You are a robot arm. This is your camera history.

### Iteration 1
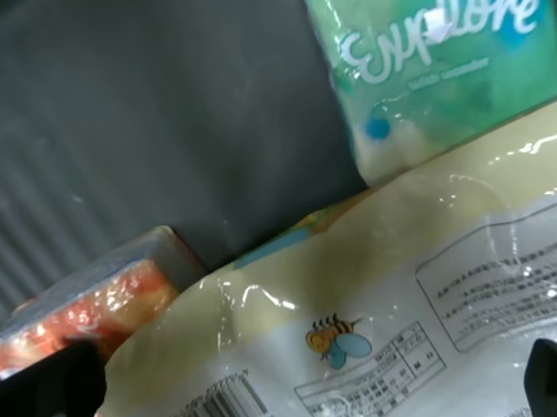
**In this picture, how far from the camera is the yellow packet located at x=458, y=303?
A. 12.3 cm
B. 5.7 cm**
A.

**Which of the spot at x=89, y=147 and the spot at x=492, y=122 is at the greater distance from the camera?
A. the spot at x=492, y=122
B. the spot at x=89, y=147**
B.


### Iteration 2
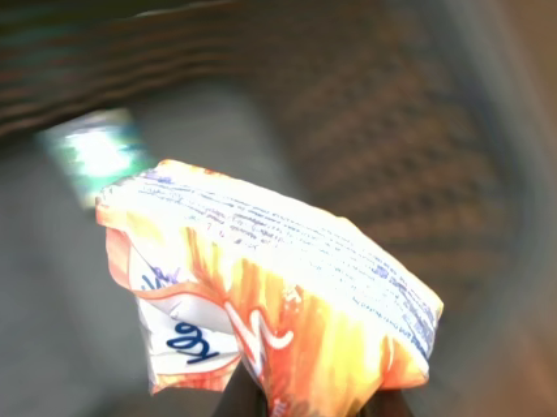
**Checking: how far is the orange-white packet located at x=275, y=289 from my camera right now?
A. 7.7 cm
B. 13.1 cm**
A.

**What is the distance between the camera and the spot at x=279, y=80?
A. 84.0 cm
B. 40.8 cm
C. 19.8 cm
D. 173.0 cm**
B.

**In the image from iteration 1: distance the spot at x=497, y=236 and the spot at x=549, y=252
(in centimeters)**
1.7 cm.


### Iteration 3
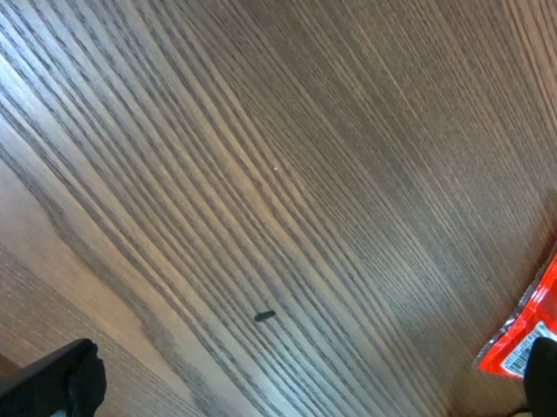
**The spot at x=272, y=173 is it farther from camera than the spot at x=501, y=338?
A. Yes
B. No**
B.

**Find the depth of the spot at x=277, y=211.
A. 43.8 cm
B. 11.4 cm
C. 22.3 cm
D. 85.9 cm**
C.

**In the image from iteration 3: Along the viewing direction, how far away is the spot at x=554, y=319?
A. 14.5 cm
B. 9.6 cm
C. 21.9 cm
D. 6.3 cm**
C.


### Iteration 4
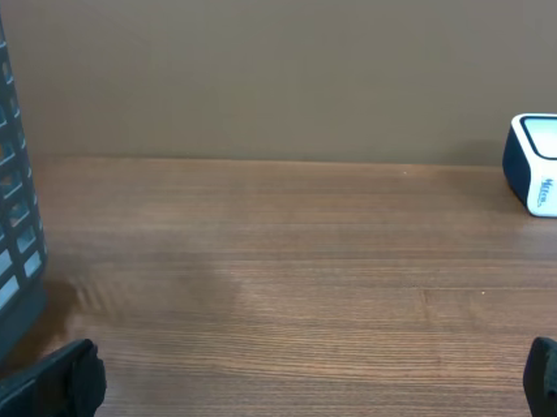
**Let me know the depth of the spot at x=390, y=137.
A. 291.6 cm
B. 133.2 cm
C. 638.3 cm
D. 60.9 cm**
D.

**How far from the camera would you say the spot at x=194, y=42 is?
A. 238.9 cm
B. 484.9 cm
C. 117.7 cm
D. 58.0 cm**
D.

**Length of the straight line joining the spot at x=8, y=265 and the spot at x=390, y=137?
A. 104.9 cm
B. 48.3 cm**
B.

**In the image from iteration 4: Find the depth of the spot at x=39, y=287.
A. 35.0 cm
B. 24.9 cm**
A.

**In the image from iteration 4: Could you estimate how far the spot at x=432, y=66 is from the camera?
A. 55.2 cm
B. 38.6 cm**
A.

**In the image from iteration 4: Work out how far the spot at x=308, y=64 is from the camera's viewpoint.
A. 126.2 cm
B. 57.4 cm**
B.

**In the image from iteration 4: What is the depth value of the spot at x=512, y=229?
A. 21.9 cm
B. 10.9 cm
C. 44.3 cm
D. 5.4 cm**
C.

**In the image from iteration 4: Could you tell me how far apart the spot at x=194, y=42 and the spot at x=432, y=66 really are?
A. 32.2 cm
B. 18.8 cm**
A.

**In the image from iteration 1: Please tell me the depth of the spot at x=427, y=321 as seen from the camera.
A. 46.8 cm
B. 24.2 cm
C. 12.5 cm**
C.

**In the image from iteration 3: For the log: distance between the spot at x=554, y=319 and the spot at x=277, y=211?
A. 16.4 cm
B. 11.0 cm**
A.

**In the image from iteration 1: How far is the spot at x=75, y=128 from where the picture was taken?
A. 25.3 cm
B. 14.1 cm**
B.

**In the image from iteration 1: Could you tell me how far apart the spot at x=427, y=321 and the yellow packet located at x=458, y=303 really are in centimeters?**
1.1 cm.

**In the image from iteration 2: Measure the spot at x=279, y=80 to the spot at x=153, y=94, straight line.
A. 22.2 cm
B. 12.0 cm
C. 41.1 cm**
B.

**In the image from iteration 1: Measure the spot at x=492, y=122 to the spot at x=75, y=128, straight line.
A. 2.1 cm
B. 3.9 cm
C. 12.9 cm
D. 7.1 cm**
C.

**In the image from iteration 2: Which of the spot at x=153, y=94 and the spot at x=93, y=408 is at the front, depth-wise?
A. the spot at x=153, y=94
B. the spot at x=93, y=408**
B.

